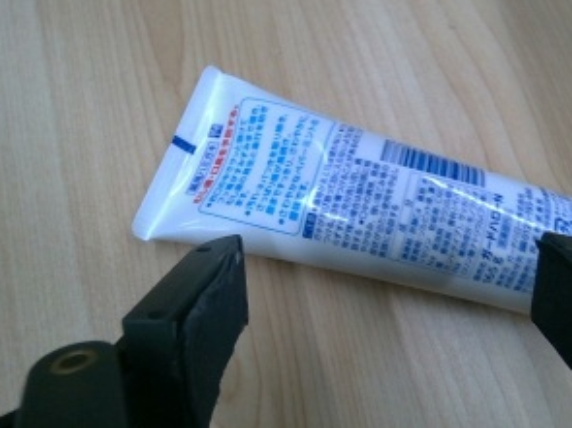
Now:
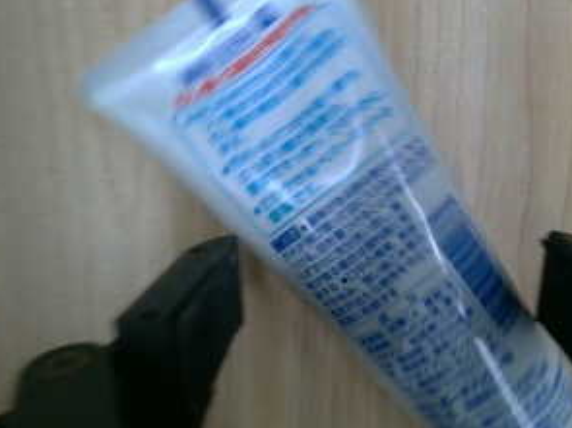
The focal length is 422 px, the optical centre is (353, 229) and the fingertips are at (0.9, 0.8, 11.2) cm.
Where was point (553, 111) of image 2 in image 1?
[472, 89]
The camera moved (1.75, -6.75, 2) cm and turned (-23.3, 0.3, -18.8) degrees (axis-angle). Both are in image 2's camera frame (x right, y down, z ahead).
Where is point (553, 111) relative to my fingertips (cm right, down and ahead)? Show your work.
In image 1: (472, 89)
Lens distortion: small
Without the rotation = (472, 89) rotated by (23.3, -0.3, 18.8) degrees = (578, -78)
Disparity in y = -78 − 111 = -189 px
Pixels from centre = -78 − 229 = -307 px
Depth = (focal length × move down − pixels from centre × move ahead) / disparity = (422 × (-6.75) − (-307) × 2) / (-189) = (-2848.5 − (-614)) / (-189) = -2234.5 / (-189) = 11.8 cm
Right of the camera = (x − centre x) × depth / focal length = (553 − 353) × 11.8 / 422 = 5.6 cm
Down from the camera = (y − centre y) × depth / focal length = (111 − 229) × 11.8 / 422 = -3.3 cm
From the fingertips = (right, down, depth) − fingertips = (5.6, -3.3, 11.8) − (0.9, 0.8, 11.2) = (4.7, -4.1, 0.6) cm
If I closed now, would that point be between the fingertips? no
